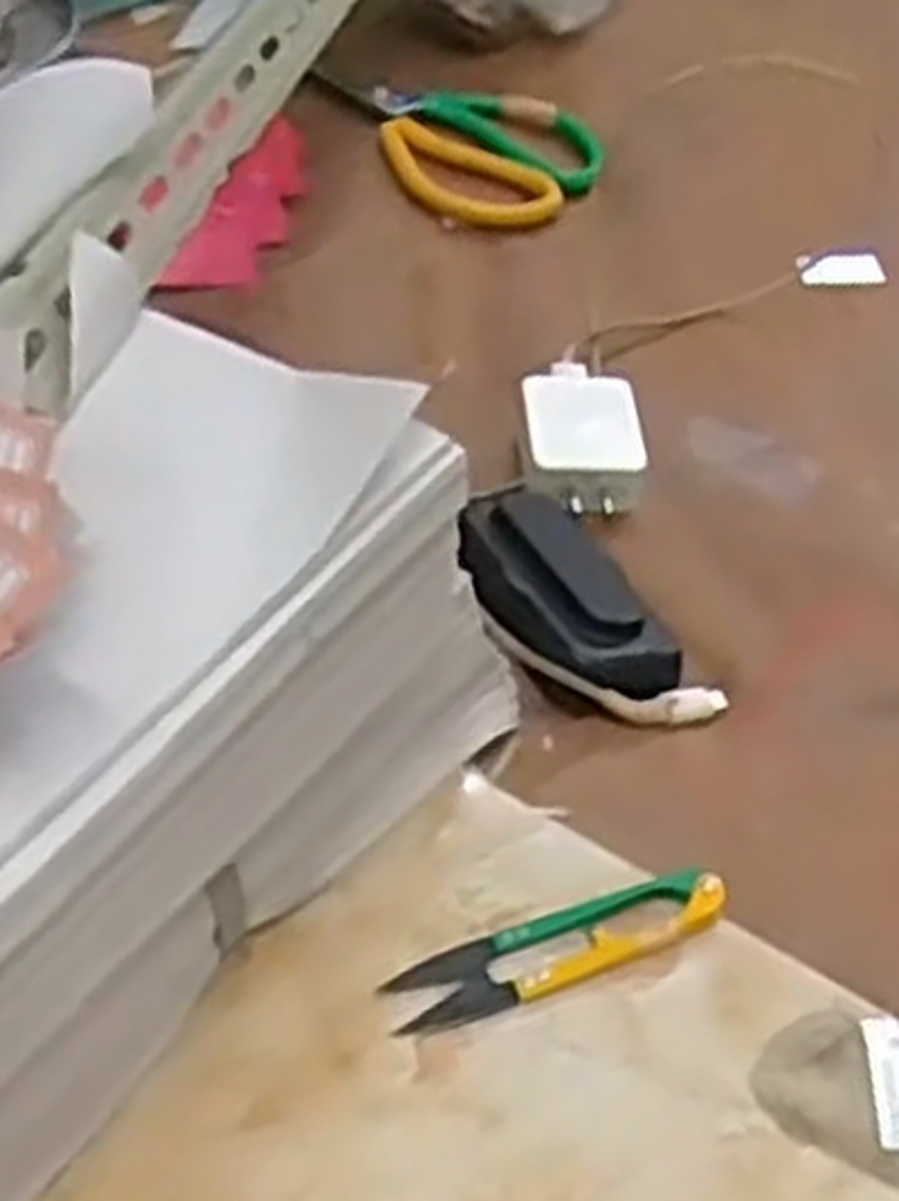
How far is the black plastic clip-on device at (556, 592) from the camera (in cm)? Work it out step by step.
Opposite edges: (470, 499), (652, 696)
True size ≈ 9.5 cm
Size in pixels = √((652 - 470)² + (696 - 499)²) = 268 px
Focal length ≈ 1690 px
Depth = focal length · true size / size in pixels = 1690 · 9.5 / 268 = 59.9 cm
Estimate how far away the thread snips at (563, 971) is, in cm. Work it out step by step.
Opposite edges: (379, 993), (716, 874)
True size ≈ 10.4 cm
Size in pixels = √((716 - 379)² + (993 - 874)²) = 357 px
Depth = focal length · true size / size in pixels = 1690 · 10.4 / 357 = 49.2 cm
